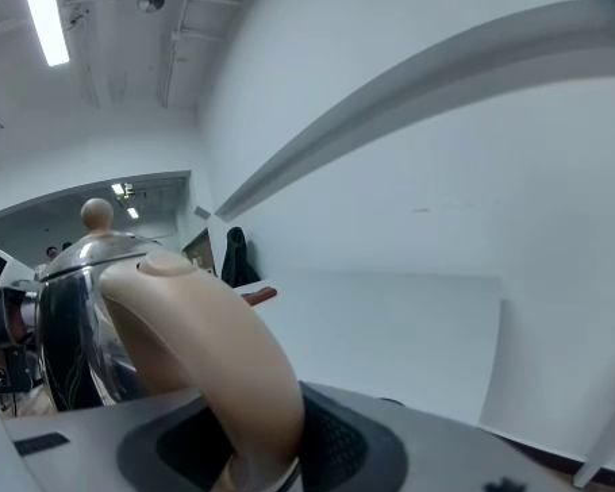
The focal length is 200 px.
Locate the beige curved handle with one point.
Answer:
(207,327)

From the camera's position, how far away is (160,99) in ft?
6.989

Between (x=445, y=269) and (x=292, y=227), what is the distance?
1001mm

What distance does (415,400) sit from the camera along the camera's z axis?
17.9cm

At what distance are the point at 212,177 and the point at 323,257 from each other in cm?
180.4

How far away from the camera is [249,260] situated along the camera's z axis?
216.7cm

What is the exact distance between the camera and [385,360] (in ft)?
0.878

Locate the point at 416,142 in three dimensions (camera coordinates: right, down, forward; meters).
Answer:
(0.430, -0.404, 0.749)

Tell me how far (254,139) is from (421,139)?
1.083 metres

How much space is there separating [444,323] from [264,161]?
4.318ft

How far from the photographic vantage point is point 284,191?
1.481m

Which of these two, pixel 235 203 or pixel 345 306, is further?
pixel 235 203

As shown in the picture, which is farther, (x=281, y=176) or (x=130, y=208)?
(x=130, y=208)

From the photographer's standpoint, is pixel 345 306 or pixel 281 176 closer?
pixel 345 306

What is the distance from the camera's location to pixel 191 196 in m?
2.468

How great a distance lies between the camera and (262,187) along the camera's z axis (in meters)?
1.707

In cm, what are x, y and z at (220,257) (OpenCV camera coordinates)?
(-116.5, 13.7, 259.5)

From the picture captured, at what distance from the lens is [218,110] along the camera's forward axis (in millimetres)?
1825
